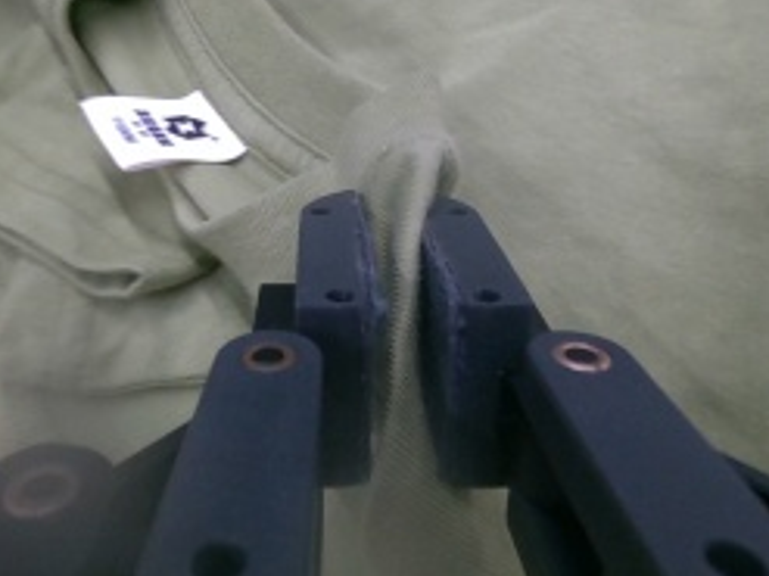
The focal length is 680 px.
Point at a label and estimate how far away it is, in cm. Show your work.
Location: (166, 132)
Edge pixels: (99, 135), (230, 127)
Apparent size = √((230 − 99)² + (135 − 127)²) = 131 px
Actual size ≈ 3.2 cm
Depth = focal length × actual size ÷ apparent size = 680 × 3.2 ÷ 131 = 16.6 cm
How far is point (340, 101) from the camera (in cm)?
16.8
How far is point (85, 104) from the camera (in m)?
0.171
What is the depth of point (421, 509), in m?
0.089
